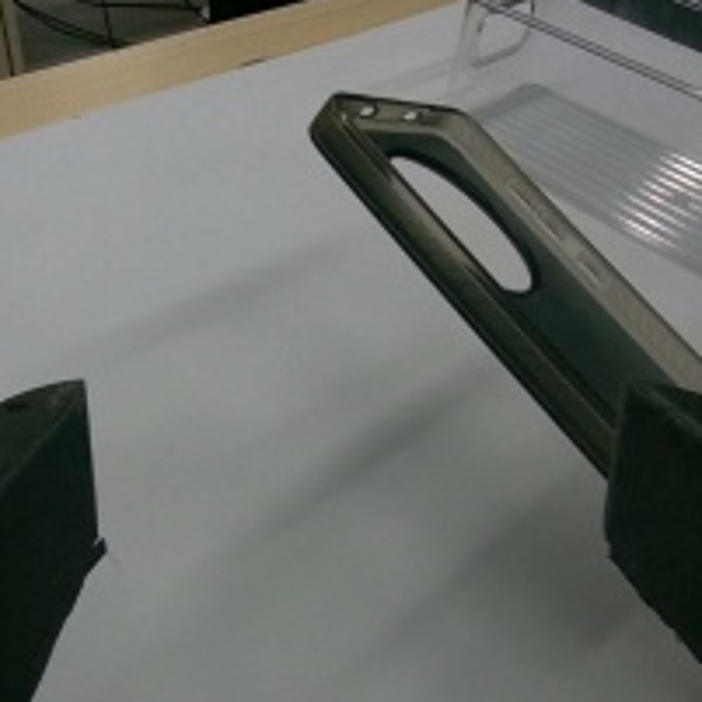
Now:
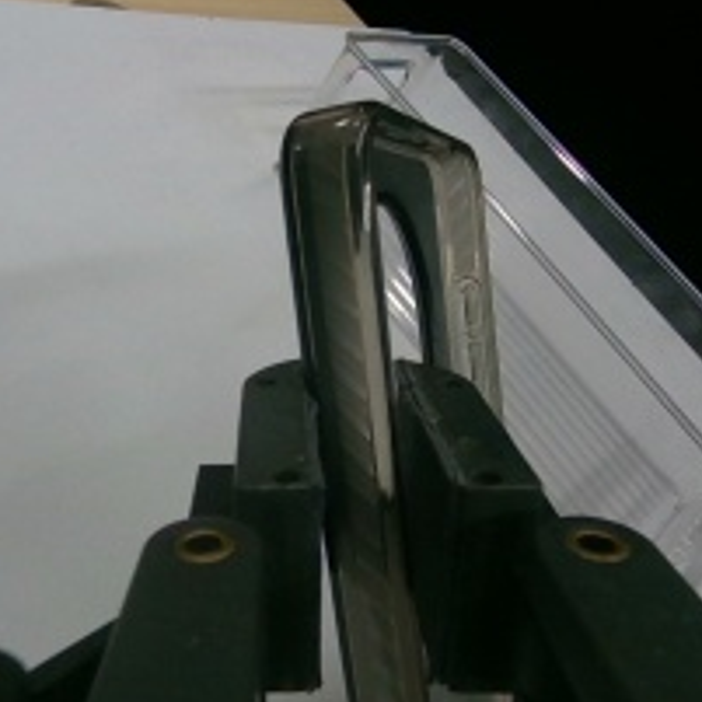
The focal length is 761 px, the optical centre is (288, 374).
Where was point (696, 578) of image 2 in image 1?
out of view
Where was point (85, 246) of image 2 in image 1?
[309, 230]
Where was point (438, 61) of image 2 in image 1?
out of view
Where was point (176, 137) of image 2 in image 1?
hidden
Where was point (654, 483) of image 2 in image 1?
out of view
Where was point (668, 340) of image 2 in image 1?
out of view
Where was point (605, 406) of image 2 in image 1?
out of view
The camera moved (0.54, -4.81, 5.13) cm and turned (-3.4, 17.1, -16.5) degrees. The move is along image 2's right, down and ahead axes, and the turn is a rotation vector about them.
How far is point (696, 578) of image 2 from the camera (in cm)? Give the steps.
Match in image 1: out of view, so can't triangulate
Depth by eye ≈ 34.9 cm
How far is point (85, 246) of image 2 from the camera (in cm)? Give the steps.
Match in image 1: (309, 230)
Lens distortion: small
Without the rotation = (309, 230) rotated by (3.4, -17.1, 16.5) degrees = (128, 157)
Parallax in y = 157 - 246 = -89 px
Pixels from centre = 157 - 374 = -217 px
Depth = (focal length * move down - pixels from centre * move ahead) / parallax = (761 * (-4.81) - (-217) * 5.13) / (-89) = (-3660.41 - (-1113.21)) / (-89) = -2547.2 / (-89) = 28.6 cm
